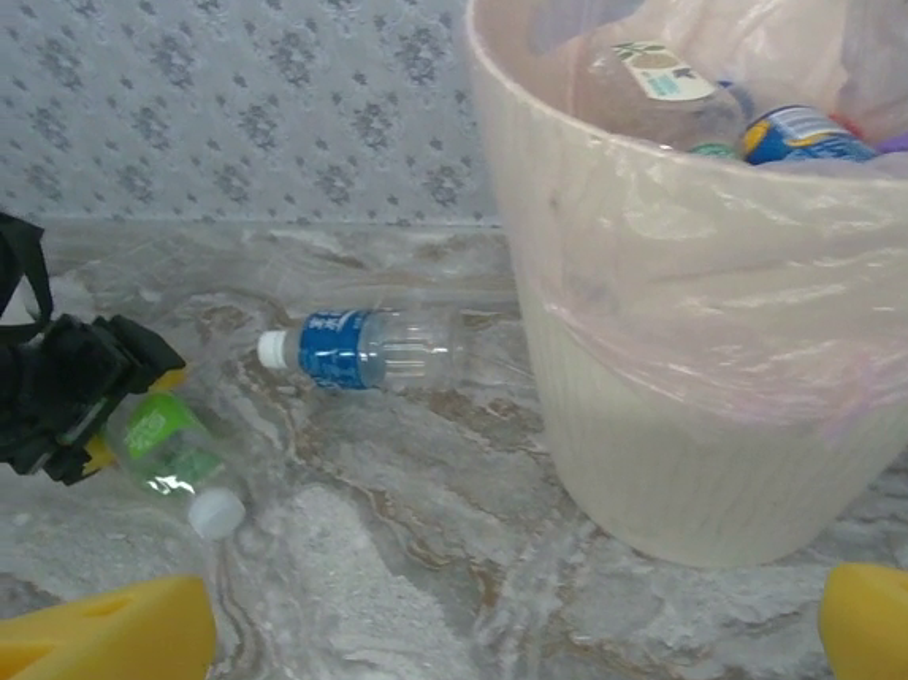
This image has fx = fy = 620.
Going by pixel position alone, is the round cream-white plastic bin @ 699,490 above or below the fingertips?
Above
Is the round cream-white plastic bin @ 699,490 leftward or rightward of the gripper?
Right
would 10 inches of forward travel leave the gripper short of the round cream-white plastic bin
No
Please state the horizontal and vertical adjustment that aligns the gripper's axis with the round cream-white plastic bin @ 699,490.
Right 3.6 inches, down 4.3 inches
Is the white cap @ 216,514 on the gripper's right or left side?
Left
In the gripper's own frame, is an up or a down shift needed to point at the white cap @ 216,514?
Down
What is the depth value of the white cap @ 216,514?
About 16.2 inches
